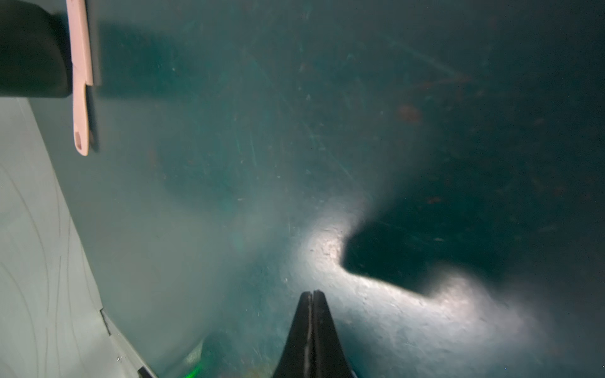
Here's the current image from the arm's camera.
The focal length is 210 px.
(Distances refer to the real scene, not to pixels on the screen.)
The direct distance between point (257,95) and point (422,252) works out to 97 mm.
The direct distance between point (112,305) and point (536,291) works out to 645 mm.
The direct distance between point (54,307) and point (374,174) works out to 742 mm.
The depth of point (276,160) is 108 mm.
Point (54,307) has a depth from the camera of 468 mm.
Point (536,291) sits 66 mm from the camera.
